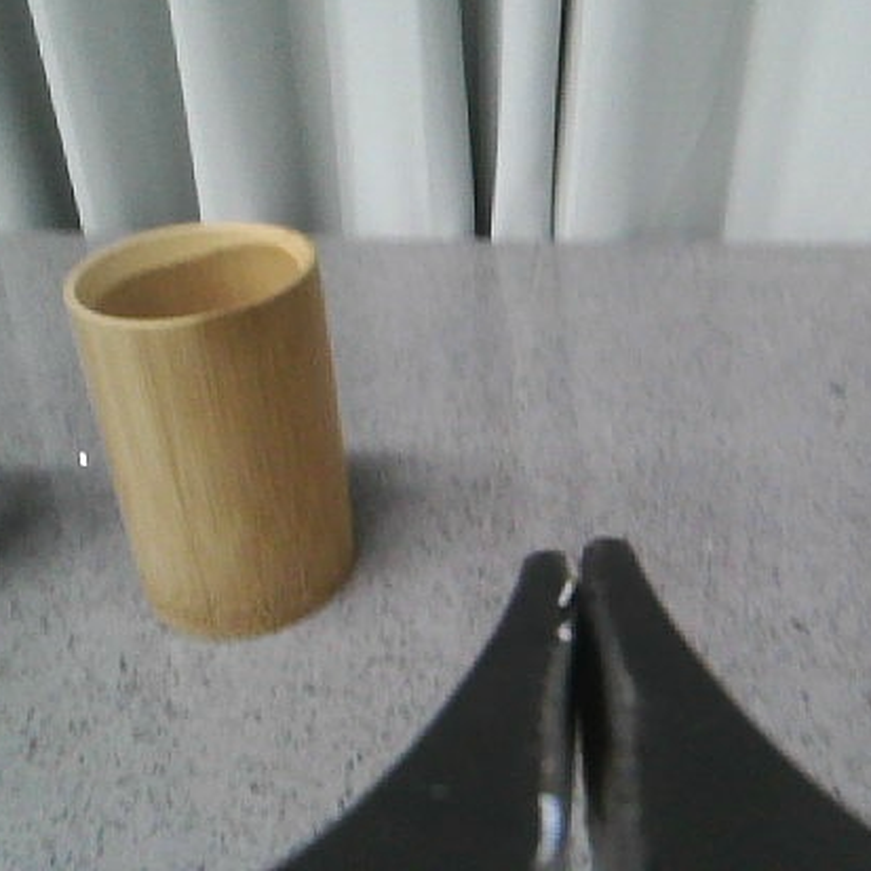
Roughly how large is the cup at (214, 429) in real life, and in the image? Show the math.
Actual span ≈ 14.9 cm
Edge pixels: (182, 226), (247, 634)
Span in the image = √((247 − 182)² + (634 − 226)²) = 413 px
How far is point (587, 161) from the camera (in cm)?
67.5
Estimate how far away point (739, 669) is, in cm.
36.0
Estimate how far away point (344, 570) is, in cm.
40.0
